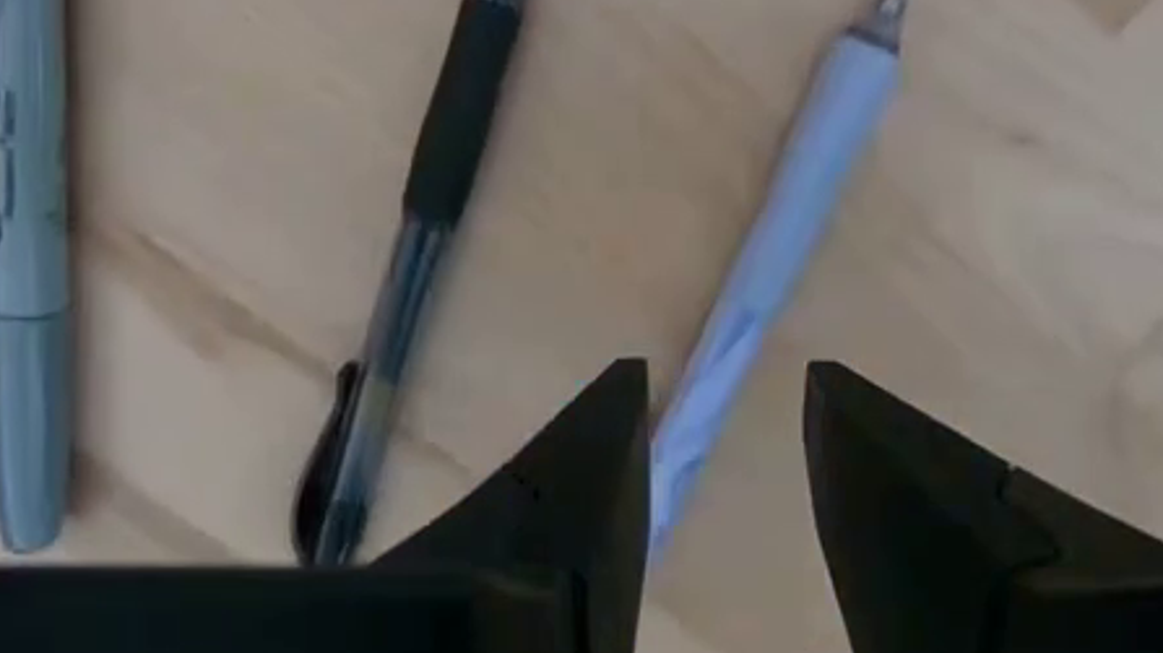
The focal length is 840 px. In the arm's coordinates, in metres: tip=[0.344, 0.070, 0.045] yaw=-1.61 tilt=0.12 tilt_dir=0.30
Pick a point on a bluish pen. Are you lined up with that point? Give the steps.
Bluish pen: at (774, 245)
Going straight down, the gripper lands at: (709, 278)
Error right in the image ≈ 0.012 m
Error up in the image ≈ 0.007 m
Image right, in the arm's axes = (cos(yaw), sin(yaw)) = (cos(-1.61), sin(-1.61)) = (-0.039, -0.999)
Image up, in the arm's axes = (-sin(yaw), cos(yaw)) = (0.999, -0.039)
Move = error right * image right + error up * image up = 0.012 * (-0.039, -0.999) + 0.007 * (0.999, -0.039) = (0.007, -0.012) m
Target = tip + move = (0.344, 0.070) + (0.007, -0.012) = (0.351, 0.058) m
Length of the move = sqrt(0.007^2 + (-0.012)^2) = 0.014 m
Lined up (within 0.02 m)? 0.014 < 0.02, so yes
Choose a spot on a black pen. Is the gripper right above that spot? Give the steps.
Black pen: at (417, 245)
Going straight down, the gripper lands at: (709, 278)
Error right in the image ≈ -0.054 m
Error up in the image ≈ 0.008 m
Image right, in the arm's axes = (cos(yaw), sin(yaw)) = (cos(-1.61), sin(-1.61)) = (-0.039, -0.999)
Image up, in the arm's axes = (-sin(yaw), cos(yaw)) = (0.999, -0.039)
Move = error right * image right + error up * image up = -0.054 * (-0.039, -0.999) + 0.008 * (0.999, -0.039) = (0.010, 0.054) m
Target = tip + move = (0.344, 0.070) + (0.010, 0.054) = (0.354, 0.124) m
Length of the move = sqrt(0.010^2 + 0.054^2) = 0.055 m
Lined up (within 0.02 m)? 0.055 >= 0.02, so no
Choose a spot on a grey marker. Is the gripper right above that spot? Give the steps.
Grey marker: at (22, 167)
Going straight down, the gripper lands at: (709, 278)
Error right in the image ≈ -0.124 m
Error up in the image ≈ 0.023 m
Image right, in the arm's axes = (cos(yaw), sin(yaw)) = (cos(-1.61), sin(-1.61)) = (-0.039, -0.999)
Image up, in the arm's axes = (-sin(yaw), cos(yaw)) = (0.999, -0.039)
Move = error right * image right + error up * image up = -0.124 * (-0.039, -0.999) + 0.023 * (0.999, -0.039) = (0.028, 0.123) m
Target = tip + move = (0.344, 0.070) + (0.028, 0.123) = (0.372, 0.193) m
Length of the move = sqrt(0.028^2 + 0.123^2) = 0.126 m
Lined up (within 0.02 m)? 0.126 >= 0.02, so no
